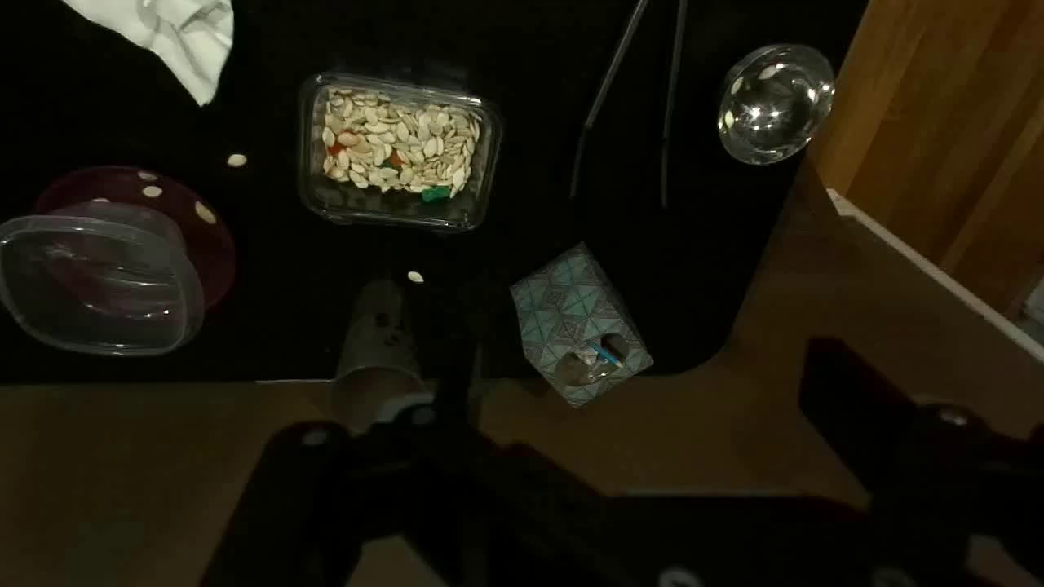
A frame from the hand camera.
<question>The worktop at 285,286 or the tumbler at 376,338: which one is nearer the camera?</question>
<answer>The tumbler is closer to the camera.</answer>
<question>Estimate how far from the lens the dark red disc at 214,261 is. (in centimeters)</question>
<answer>That's 65.9 cm.</answer>
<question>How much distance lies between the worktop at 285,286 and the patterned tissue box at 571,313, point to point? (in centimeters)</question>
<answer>Approximately 33.5 cm.</answer>
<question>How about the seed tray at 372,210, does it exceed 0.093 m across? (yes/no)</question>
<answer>yes</answer>
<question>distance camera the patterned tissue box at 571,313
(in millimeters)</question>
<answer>The camera is 666 mm from the patterned tissue box at 571,313.</answer>
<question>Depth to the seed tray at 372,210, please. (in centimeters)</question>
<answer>The depth is 61.5 cm.</answer>
